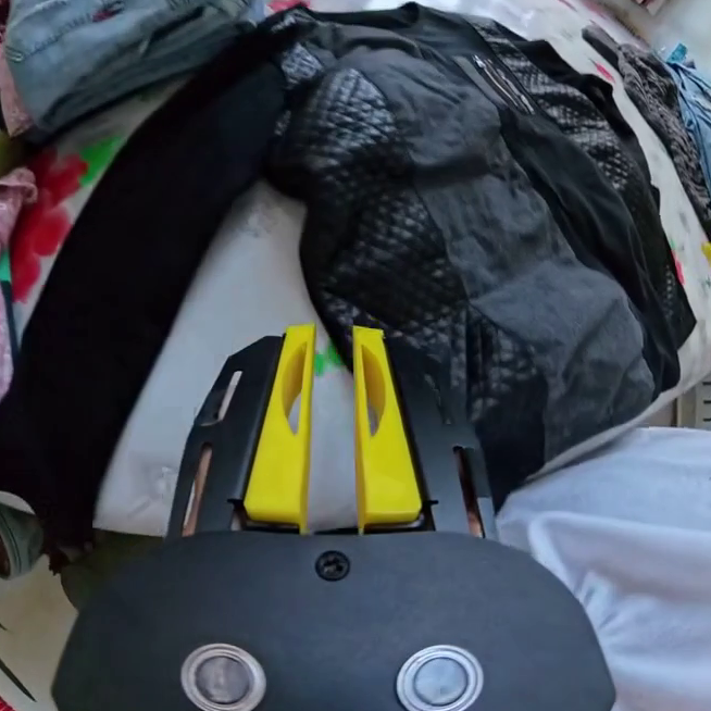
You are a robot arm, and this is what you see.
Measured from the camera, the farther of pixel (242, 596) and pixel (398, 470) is pixel (398, 470).
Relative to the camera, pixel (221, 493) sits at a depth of 2.5 inches.
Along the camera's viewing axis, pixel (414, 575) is 1.9 inches out.
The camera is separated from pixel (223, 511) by 2.4 inches.
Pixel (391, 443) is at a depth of 3.1 inches.
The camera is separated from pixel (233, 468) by 2.7 inches.
